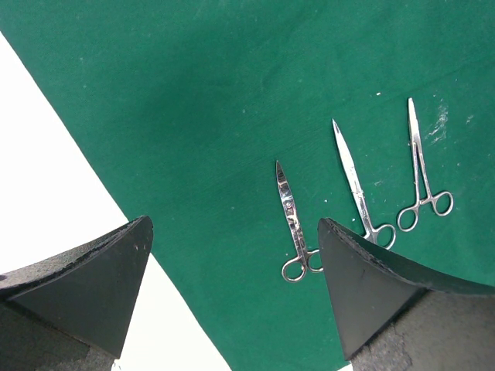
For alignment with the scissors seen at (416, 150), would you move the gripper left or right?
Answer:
From the hand's current position, the scissors seen at (416, 150) is to the right.
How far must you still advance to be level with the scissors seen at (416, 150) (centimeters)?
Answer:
The remaining forward travel before the fingers are even with the scissors seen at (416, 150) is 13.6cm.
